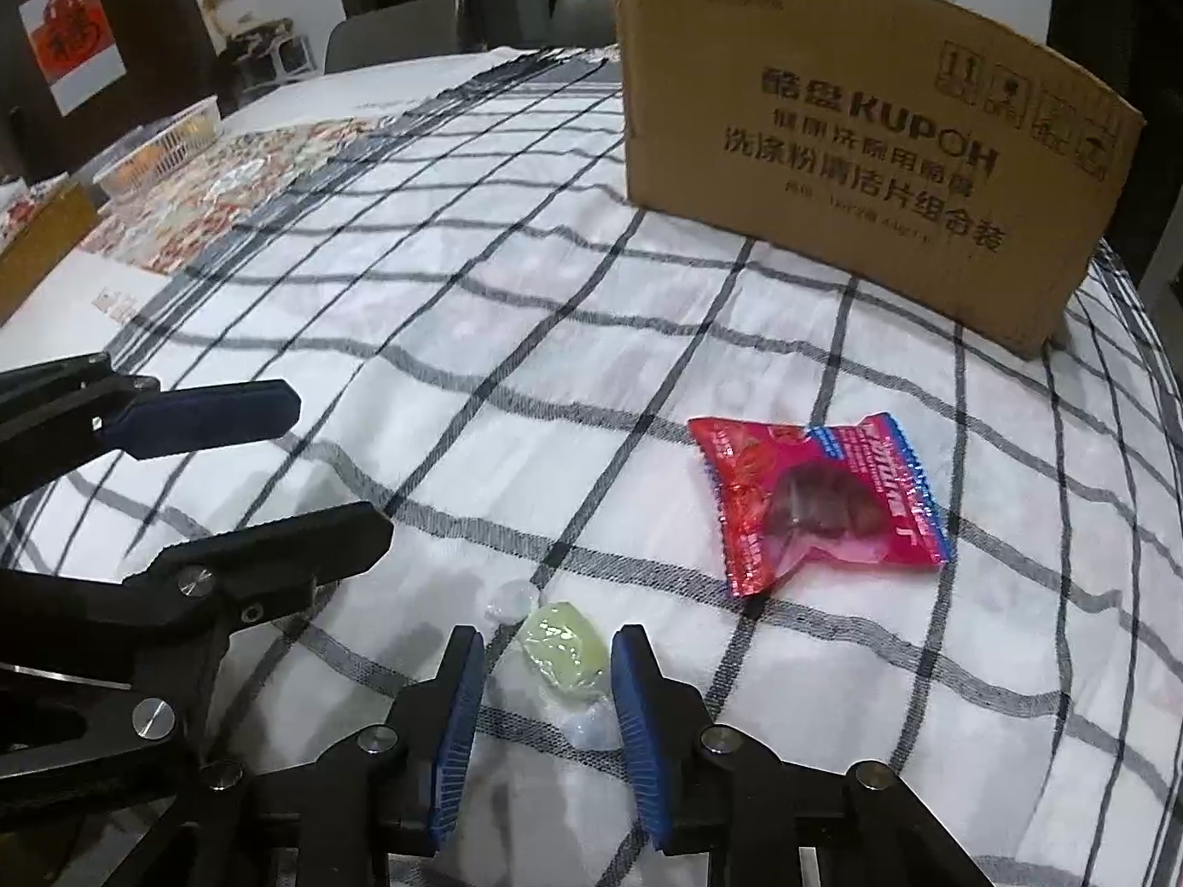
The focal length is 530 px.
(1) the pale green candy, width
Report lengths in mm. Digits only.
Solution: 18
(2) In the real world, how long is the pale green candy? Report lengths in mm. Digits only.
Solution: 28
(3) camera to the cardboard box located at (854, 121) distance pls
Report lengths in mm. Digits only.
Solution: 144
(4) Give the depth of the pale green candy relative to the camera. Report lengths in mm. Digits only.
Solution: 136
